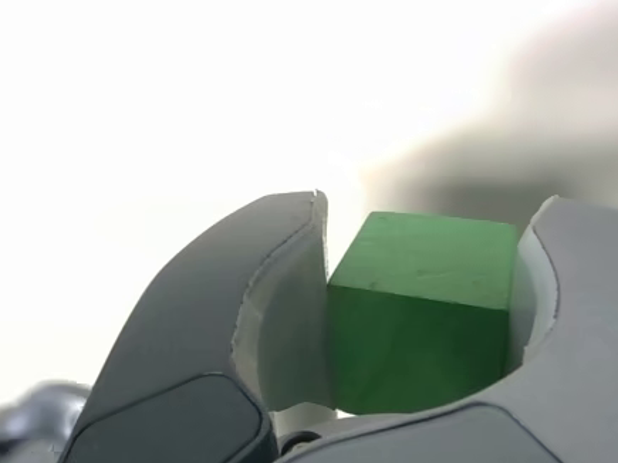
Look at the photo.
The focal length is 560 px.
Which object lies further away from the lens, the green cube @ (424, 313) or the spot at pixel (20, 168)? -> The spot at pixel (20, 168) sits farther back.
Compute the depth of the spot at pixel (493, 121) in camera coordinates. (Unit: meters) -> Approximately 0.206 meters.
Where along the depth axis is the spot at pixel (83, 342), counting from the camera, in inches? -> Its depth is about 12.5 inches.
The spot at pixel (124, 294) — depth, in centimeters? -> That's 29.4 centimeters.
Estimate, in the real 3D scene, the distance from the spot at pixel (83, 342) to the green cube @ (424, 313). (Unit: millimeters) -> About 261 millimeters apart.
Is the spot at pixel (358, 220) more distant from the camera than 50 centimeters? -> no
